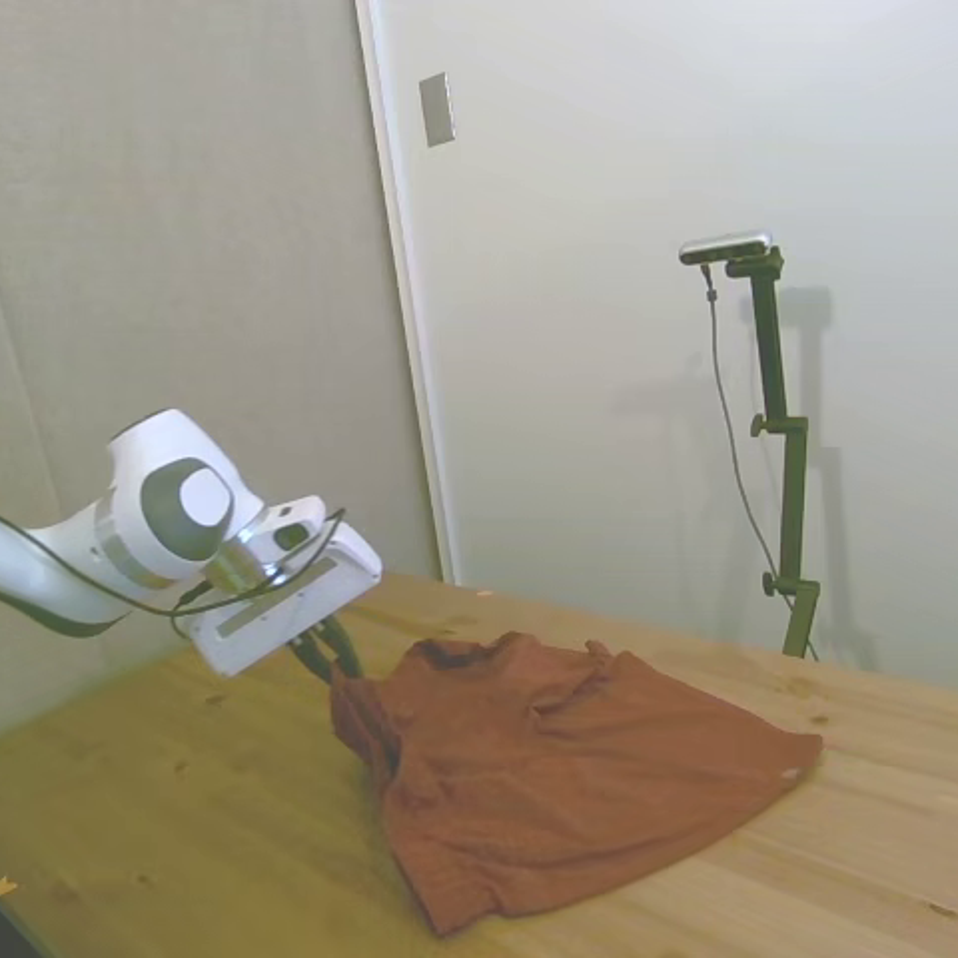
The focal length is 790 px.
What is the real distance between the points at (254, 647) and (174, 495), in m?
0.219
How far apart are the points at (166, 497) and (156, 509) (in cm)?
1.3
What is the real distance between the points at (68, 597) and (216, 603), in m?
0.153
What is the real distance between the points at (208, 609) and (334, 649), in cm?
13.2
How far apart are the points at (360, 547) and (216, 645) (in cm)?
17.6
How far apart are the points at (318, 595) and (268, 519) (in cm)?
9.1
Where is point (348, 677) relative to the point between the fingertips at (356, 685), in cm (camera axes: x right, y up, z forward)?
-0.6, 1.3, -1.6
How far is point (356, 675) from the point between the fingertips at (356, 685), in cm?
2.2
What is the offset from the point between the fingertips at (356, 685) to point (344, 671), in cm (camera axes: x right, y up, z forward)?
-1.0, 1.9, -1.9
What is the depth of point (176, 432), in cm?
72.8
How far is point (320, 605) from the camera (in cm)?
79.5
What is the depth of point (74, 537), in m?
0.655
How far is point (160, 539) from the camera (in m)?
0.636
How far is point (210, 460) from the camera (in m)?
0.745
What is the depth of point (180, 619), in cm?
80.1
